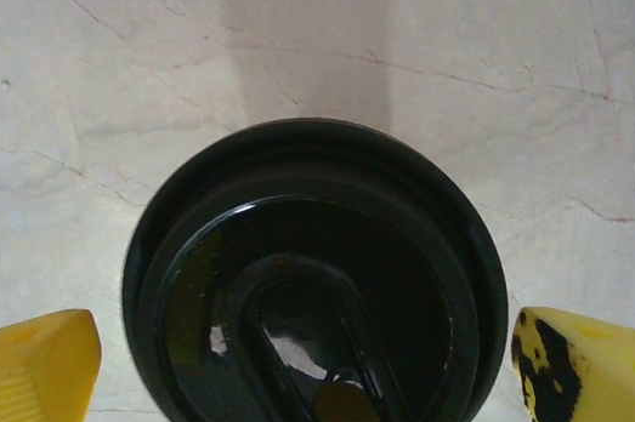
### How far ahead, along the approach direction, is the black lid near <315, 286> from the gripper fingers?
~0.7 cm

